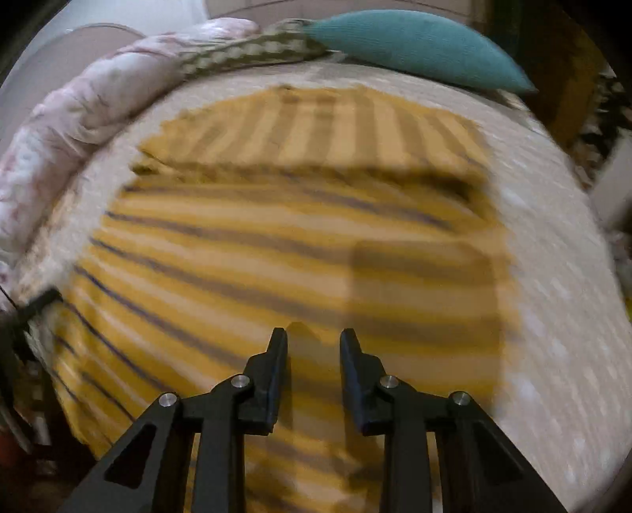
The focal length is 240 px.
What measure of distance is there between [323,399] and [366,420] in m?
0.061

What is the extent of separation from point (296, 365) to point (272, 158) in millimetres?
171

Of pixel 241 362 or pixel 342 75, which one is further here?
pixel 342 75

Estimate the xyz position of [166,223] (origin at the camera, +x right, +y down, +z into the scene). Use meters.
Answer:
(-0.135, -0.045, 0.194)

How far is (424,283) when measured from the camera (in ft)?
0.465

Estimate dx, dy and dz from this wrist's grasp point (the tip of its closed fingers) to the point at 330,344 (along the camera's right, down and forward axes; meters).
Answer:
(0.009, 0.004, 0.003)

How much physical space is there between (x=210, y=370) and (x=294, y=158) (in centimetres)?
17.8

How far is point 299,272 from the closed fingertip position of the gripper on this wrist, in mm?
45

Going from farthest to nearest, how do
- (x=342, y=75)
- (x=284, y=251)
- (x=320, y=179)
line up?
1. (x=342, y=75)
2. (x=320, y=179)
3. (x=284, y=251)

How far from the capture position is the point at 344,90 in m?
0.266

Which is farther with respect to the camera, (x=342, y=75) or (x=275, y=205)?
(x=342, y=75)

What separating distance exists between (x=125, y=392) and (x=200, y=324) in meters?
0.089

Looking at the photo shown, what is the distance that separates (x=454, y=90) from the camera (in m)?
0.267

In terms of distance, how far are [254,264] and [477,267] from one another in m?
0.156

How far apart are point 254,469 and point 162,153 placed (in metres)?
0.320

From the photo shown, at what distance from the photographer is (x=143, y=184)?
235 mm

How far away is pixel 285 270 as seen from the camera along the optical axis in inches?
6.13

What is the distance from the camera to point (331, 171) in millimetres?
183

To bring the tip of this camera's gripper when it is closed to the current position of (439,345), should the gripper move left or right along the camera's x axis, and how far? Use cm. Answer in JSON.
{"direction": "right", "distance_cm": 7.4}

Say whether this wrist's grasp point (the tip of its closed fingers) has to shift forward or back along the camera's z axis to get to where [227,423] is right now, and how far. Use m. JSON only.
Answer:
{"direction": "back", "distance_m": 0.071}

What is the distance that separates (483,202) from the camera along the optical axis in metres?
0.167

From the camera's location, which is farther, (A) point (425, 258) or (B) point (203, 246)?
(B) point (203, 246)

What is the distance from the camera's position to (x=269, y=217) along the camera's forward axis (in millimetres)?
175

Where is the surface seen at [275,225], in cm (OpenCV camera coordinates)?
(-2.6, -3.3, 17.1)

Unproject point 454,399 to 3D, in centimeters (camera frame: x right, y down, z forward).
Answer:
(5.0, 4.4, 6.5)

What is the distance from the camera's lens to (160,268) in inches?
6.68

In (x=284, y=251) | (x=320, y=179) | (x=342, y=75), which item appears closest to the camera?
(x=284, y=251)
